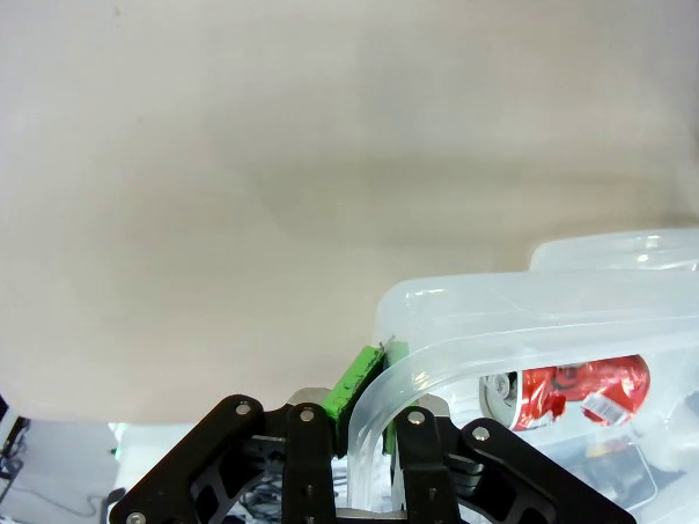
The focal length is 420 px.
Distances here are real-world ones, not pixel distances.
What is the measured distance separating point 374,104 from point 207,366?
0.30 m

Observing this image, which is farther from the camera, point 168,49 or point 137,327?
point 137,327

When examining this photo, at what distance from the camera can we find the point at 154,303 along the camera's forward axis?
36.7 centimetres

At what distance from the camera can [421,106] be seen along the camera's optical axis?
1.010 feet

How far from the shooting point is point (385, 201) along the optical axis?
1.124 ft

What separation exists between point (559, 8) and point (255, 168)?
0.940 feet

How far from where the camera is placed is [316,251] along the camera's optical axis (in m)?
0.36

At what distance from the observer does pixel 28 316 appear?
0.36m

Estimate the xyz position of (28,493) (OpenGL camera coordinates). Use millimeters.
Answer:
(-1906, -1355, -1667)

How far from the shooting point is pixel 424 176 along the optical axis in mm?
335

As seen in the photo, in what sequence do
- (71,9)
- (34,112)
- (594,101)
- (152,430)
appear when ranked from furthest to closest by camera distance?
(152,430), (594,101), (34,112), (71,9)

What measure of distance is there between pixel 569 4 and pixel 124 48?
0.36m

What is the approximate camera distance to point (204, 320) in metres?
0.38

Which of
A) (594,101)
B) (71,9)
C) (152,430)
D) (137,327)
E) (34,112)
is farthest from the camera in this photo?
(152,430)

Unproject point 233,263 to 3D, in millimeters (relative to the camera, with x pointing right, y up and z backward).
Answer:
(-101, -1, -356)

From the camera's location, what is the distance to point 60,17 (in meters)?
0.24

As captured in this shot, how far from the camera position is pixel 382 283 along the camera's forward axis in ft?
1.25

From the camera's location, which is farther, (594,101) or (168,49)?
(594,101)

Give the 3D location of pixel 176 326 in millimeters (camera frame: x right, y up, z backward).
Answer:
(-168, -62, -381)

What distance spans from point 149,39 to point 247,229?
6.91 inches

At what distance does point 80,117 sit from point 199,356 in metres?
0.26

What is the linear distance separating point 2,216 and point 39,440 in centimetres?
185.1

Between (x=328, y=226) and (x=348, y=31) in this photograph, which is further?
(x=328, y=226)
